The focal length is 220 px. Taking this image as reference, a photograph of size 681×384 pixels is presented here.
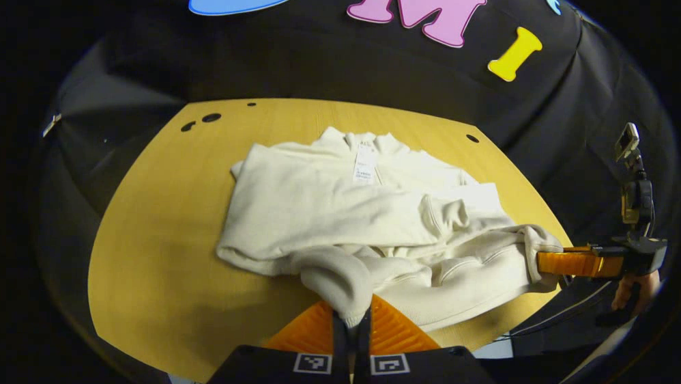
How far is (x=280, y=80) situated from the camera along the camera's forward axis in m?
0.495

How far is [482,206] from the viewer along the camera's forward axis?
34.8 cm

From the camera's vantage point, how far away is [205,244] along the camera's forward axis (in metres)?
0.253

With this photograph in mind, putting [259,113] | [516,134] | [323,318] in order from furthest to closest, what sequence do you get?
1. [516,134]
2. [259,113]
3. [323,318]

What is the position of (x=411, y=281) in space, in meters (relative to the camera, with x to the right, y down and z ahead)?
(0.058, 0.083, 0.160)

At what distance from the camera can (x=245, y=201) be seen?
269 millimetres

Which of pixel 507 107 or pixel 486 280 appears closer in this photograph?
pixel 486 280

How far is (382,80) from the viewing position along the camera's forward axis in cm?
51.9

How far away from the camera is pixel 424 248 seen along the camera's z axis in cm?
27.6

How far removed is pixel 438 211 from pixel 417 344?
0.264 meters

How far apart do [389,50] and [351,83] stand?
5.89 inches

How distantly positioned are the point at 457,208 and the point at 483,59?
1.704 feet

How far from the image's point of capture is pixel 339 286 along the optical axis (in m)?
0.115

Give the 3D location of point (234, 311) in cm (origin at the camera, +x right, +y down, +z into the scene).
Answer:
(-12.7, 15.5, 19.7)

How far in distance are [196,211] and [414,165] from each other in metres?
0.431

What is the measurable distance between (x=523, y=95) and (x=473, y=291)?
0.827 m

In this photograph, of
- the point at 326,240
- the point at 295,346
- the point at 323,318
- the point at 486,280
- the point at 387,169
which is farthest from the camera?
the point at 387,169

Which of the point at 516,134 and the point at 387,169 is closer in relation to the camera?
the point at 387,169

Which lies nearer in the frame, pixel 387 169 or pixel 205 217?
pixel 205 217

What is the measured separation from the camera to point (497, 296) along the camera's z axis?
137 millimetres

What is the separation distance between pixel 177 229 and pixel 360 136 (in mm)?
437

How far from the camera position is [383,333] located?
8.4cm

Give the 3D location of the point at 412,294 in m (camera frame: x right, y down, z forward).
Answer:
(0.055, 0.091, 0.146)
